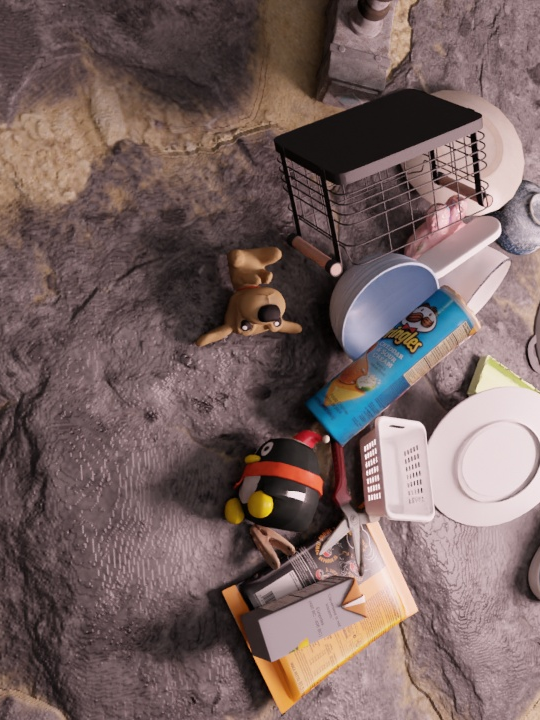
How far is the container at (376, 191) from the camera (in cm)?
110.8
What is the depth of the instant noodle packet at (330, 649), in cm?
111.1
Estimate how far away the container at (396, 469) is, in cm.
114.7
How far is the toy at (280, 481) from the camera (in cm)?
106.3
